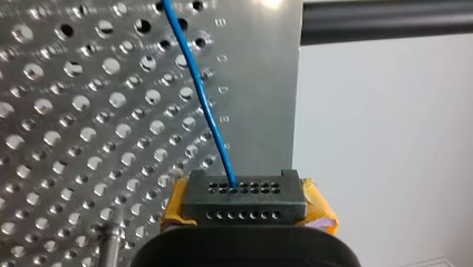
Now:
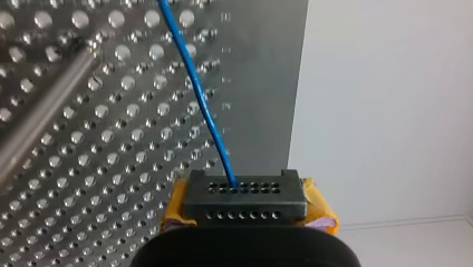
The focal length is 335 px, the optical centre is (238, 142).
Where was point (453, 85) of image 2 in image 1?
[412, 142]
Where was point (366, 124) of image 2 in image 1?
[340, 184]
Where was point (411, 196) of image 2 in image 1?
[391, 245]
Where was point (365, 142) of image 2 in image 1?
[342, 201]
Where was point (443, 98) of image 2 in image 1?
[405, 155]
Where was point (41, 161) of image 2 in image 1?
out of view
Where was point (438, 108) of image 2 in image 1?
[403, 164]
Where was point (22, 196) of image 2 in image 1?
out of view
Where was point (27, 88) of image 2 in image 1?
out of view
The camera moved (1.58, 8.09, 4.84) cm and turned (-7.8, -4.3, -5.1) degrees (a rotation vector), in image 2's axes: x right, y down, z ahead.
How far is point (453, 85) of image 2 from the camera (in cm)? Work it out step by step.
Same point in image 1: (412, 142)
Lens distortion: small
Without the rotation = (412, 142) rotated by (7.8, 4.3, 5.1) degrees = (448, 113)
Shift in y = 113 − 85 = 28 px
Pixels from centre = 113 − 142 = -29 px
Depth = (focal length × move down − pixels from centre × move ahead) ÷ shift = (335 × 8.09 − (-29) × 4.84) ÷ 28 = (2710.15 − (-140.36)) ÷ 28 = 2850.51 ÷ 28 = 101.8 cm
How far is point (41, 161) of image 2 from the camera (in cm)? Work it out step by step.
Same point in image 1: out of view, so can't triangulate
Depth ≈ 24.1 cm
